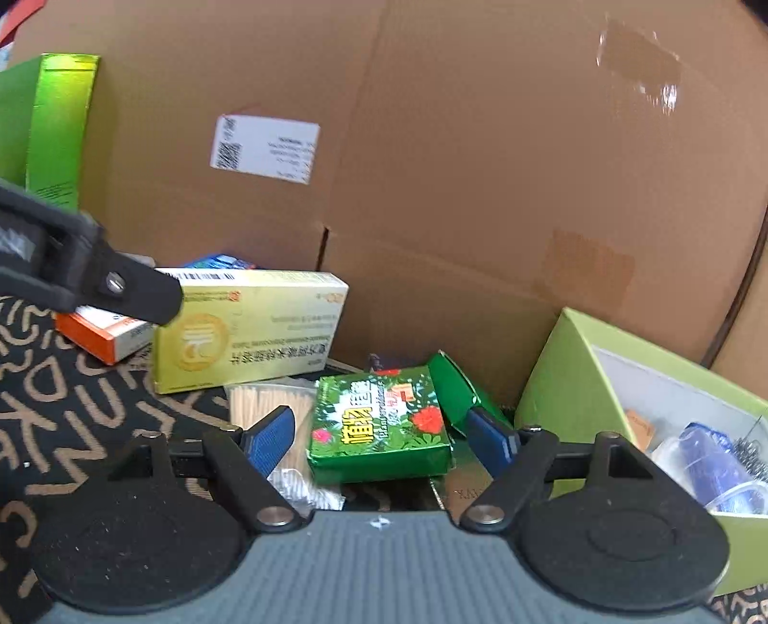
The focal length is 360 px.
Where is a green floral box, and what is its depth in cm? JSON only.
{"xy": [379, 426], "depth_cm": 15.6}
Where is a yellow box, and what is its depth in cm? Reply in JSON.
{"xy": [249, 330], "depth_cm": 18.8}
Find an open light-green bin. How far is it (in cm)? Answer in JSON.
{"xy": [648, 412], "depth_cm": 23.1}
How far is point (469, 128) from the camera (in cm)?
18.6
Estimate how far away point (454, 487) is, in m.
0.156
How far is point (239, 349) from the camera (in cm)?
18.9
